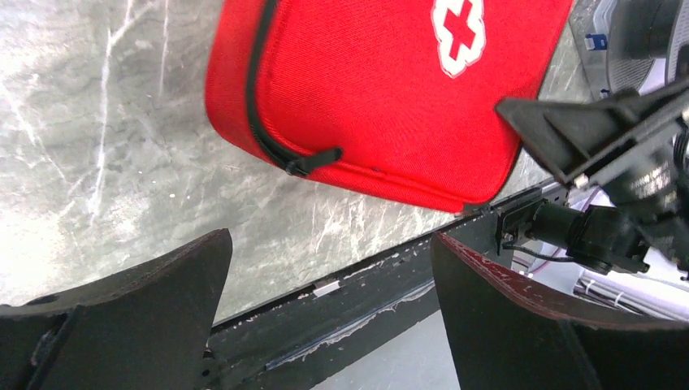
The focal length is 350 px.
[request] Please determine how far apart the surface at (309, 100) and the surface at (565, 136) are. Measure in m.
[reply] roughly 0.208 m
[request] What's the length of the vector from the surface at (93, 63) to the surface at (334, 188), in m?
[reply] Close to 0.199 m.
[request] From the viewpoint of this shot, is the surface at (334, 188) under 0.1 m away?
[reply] no
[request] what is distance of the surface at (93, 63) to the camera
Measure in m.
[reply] The depth is 0.203 m.
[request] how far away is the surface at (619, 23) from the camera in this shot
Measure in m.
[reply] 0.467 m or so.
